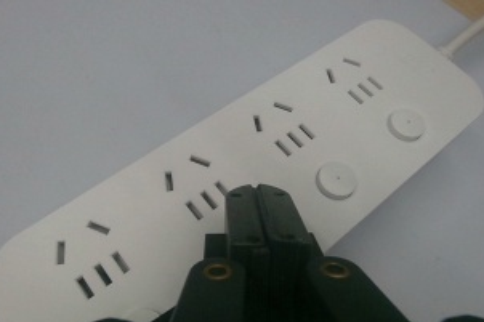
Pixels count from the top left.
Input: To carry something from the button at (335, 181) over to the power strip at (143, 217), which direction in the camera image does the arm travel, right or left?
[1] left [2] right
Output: 1
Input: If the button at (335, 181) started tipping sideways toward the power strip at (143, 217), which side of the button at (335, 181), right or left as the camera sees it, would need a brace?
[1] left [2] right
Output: 1
